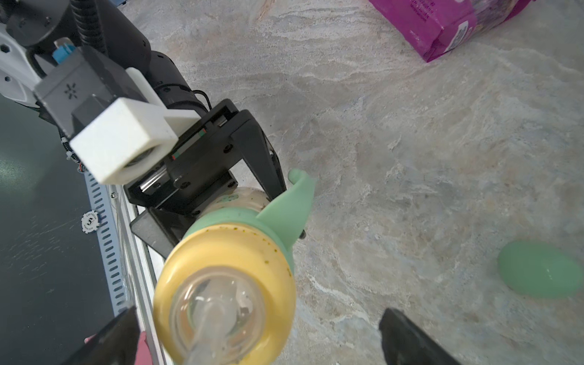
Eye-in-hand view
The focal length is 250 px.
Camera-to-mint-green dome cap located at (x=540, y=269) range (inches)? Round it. 12 in
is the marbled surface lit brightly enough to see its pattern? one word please yes
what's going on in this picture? a black robot gripper is holding a baby bottle with a yellow ring and a green handle over a grey marbled surface, with a green dome-shaped piece and a purple package nearby.
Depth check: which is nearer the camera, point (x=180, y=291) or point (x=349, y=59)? Point (x=180, y=291)
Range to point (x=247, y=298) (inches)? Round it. 4 in
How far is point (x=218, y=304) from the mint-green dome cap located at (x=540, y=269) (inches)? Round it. 14 in
